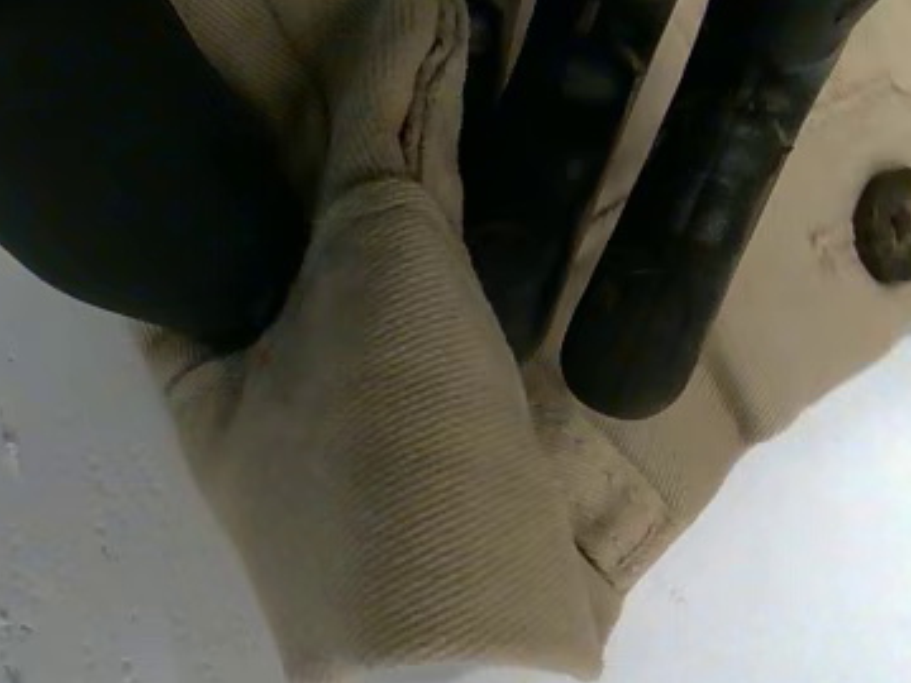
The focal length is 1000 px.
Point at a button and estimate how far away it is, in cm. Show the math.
Location: (894, 218)
Edge pixels: (895, 168), (895, 282)
Size in the image = 282 - 168 = 114 px
Real size ≈ 2.2 cm
Depth = focal length · real size / size in the image = 1000 · 2.2 / 114 = 19.3 cm
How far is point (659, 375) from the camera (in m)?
0.117
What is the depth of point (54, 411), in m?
0.115
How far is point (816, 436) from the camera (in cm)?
16.5
